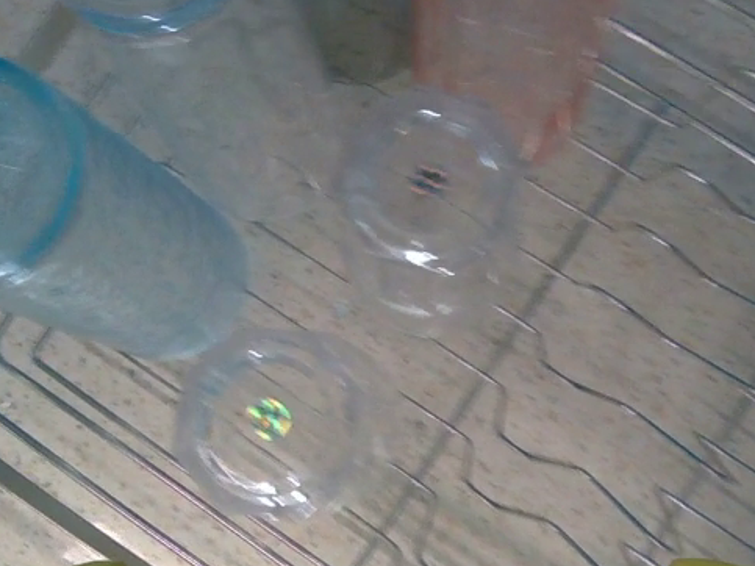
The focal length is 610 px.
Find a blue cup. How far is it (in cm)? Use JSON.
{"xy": [42, 218], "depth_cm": 16.2}
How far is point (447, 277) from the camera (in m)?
0.213
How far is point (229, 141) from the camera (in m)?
0.288
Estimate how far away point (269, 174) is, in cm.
32.4
